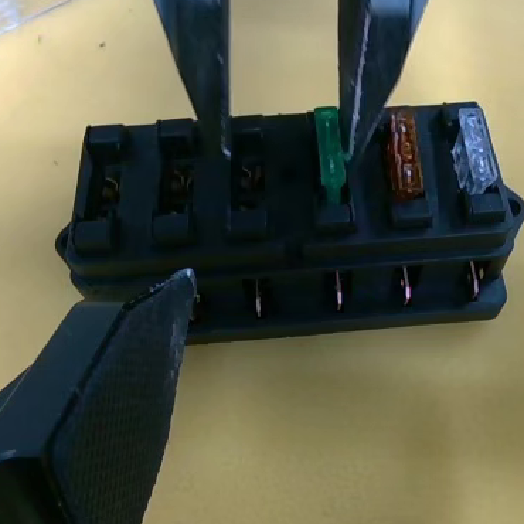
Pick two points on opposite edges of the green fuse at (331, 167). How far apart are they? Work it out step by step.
Real size ~ 2.1 cm
Opposite edges: (326, 108), (335, 204)
Size in the image = sqrt((335 - 326)**2 + (204 - 108)**2) = 96 px
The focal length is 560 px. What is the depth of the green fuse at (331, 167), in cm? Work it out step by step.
Distance = focal length * real size / size in the image = 560 * 2.1 / 96 = 12.2 cm
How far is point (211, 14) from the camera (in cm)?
8.9
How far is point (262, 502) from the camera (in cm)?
11.4
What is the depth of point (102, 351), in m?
0.067
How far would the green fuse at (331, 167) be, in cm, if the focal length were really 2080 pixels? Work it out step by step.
Distance = focal length * real size / size in the image = 2080 * 2.1 / 96 = 45.5 cm
